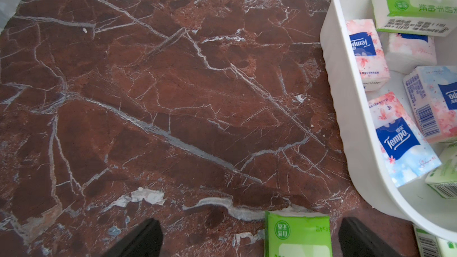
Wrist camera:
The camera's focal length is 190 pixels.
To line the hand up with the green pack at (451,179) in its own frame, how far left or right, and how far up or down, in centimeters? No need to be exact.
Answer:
To center the green pack at (451,179) on the tool axis, the gripper moves 18 centimeters to the right and 3 centimeters down.
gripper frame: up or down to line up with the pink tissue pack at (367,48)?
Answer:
For pointing at the pink tissue pack at (367,48), the required vertical shift in gripper coordinates is up.
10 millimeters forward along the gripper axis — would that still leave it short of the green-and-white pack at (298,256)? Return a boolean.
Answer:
True
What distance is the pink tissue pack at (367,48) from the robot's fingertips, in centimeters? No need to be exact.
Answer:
About 20 centimeters.
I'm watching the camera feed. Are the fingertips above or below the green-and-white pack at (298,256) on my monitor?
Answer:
In the photo, the fingertips are above the green-and-white pack at (298,256).
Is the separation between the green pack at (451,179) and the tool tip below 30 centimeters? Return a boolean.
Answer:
True
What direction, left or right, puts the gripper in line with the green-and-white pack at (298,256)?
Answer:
For the green-and-white pack at (298,256), it's right.
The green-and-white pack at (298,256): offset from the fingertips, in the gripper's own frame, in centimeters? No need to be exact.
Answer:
Go 4 centimeters to the right, 6 centimeters down and 2 centimeters forward.
